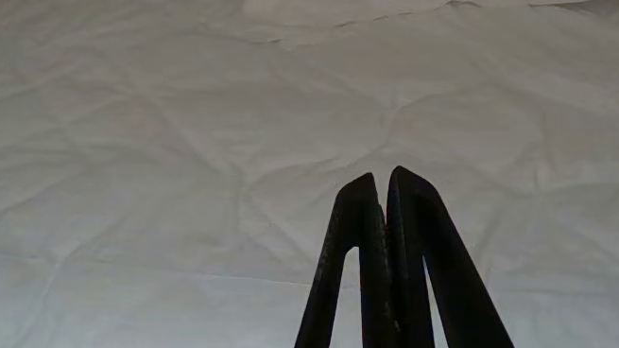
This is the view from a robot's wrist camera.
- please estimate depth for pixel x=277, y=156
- ~0.691 meters
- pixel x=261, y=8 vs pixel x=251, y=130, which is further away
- Pixel x=261, y=8
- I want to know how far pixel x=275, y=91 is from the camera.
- ~0.794 meters
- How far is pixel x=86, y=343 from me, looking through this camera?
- ~0.521 meters
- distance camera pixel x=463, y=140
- ~0.694 meters
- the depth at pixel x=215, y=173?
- ~0.672 meters
